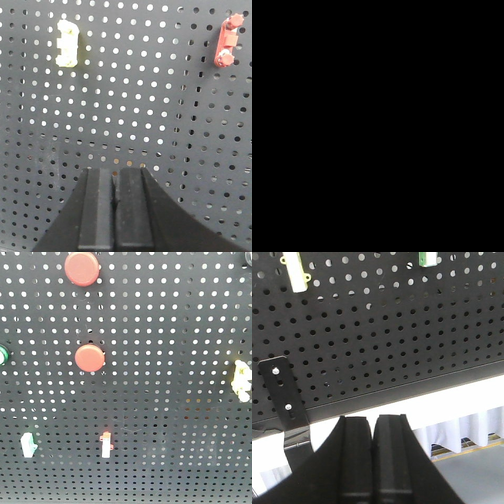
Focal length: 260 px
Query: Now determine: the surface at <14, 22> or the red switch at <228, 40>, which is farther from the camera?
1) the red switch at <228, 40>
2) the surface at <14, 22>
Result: 2) the surface at <14, 22>
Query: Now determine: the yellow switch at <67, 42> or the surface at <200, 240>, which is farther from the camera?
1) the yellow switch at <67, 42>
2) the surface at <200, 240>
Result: 1) the yellow switch at <67, 42>
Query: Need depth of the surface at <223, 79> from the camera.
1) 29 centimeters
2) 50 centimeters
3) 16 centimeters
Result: 1) 29 centimeters
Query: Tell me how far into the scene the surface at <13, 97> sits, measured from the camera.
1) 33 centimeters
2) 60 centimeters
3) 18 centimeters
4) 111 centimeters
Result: 1) 33 centimeters
